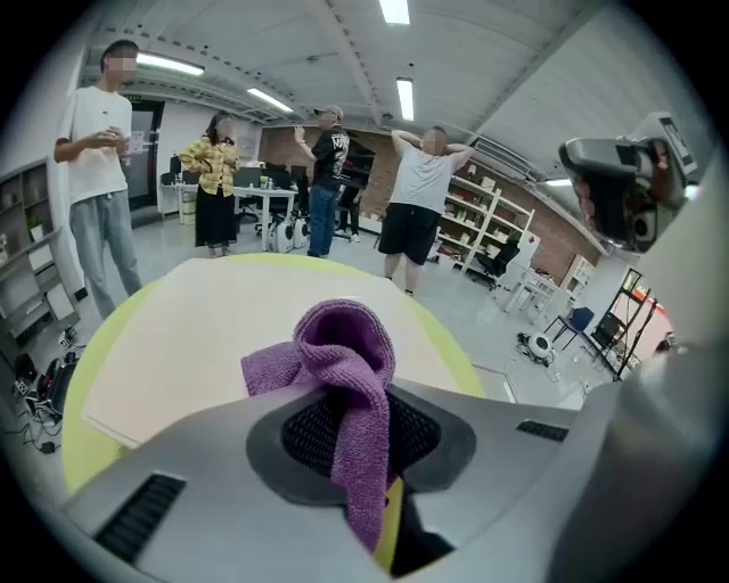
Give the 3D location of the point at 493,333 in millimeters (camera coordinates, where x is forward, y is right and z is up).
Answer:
(1716, 1568, -492)

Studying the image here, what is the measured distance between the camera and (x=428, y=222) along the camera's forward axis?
129.9cm

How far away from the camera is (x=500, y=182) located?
9.873 feet

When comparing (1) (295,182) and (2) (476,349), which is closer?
(2) (476,349)

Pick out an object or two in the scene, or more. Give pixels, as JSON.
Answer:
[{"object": "cloth", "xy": [341, 375]}, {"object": "board", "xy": [193, 331]}]

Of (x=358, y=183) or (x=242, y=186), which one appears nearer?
(x=242, y=186)

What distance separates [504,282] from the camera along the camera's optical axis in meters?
3.48

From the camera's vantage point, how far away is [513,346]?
1.56 meters

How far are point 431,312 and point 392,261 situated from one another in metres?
0.69

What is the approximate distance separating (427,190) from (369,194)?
320.6 cm

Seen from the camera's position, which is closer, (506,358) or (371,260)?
(506,358)

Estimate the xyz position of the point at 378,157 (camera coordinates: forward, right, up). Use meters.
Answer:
(3.491, 0.409, 3.226)

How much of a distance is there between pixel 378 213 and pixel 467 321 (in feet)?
11.13

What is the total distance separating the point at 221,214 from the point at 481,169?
194.57 inches

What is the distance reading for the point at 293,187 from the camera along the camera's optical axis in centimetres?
355.0

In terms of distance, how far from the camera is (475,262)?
3.59 metres

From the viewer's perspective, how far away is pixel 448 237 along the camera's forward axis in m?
3.52

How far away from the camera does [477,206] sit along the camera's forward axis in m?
3.04
